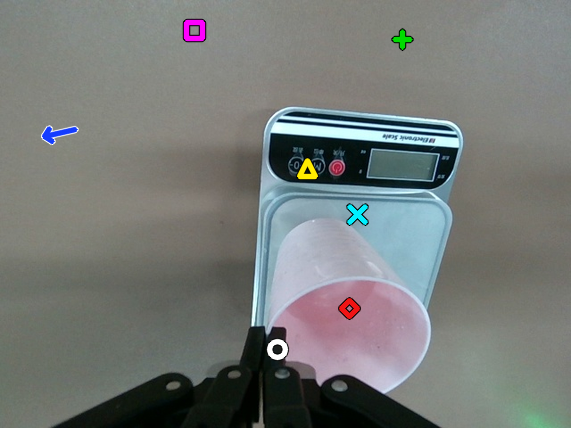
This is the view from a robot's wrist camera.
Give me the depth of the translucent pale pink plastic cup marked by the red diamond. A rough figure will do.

roughly 22 centimetres

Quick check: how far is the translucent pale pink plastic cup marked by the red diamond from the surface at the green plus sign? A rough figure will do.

roughly 19 centimetres

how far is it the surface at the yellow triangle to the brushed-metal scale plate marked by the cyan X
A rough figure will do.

roughly 5 centimetres

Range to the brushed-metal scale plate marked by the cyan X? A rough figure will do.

roughly 25 centimetres

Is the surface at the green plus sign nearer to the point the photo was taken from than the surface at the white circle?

nope

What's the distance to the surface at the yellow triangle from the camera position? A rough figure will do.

roughly 24 centimetres

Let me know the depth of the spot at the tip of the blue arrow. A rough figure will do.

roughly 22 centimetres

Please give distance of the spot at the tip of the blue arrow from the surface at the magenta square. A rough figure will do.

roughly 12 centimetres

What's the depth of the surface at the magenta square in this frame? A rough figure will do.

roughly 22 centimetres

